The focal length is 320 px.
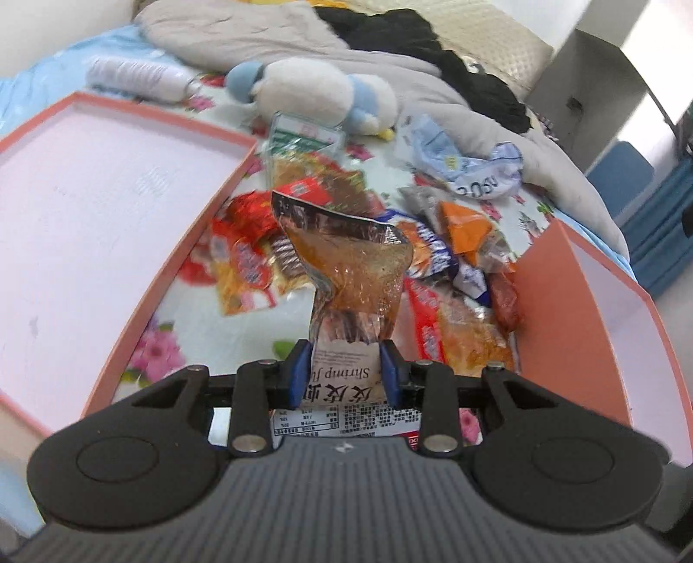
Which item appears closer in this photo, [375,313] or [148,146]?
[375,313]

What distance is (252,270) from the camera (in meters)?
0.268

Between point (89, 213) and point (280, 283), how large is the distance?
0.197 m

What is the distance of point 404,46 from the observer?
694mm

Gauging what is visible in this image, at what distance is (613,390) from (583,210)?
2.372 ft

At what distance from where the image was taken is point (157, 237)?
9.69 inches

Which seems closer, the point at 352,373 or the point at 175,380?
the point at 175,380

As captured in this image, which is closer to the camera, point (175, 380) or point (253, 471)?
point (253, 471)

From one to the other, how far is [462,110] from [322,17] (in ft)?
2.048

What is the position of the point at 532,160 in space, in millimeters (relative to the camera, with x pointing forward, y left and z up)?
(638, -434, 262)

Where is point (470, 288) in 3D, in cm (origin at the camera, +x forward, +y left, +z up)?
(35.4, -14.2, -1.9)

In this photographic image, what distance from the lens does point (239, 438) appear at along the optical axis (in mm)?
61

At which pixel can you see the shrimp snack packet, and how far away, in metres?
[346,303], 0.151 metres

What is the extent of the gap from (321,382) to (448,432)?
83 mm

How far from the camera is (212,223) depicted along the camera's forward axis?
27.4cm

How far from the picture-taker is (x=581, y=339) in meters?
0.241

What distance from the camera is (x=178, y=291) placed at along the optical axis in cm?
22.9

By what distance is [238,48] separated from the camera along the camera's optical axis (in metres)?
0.464
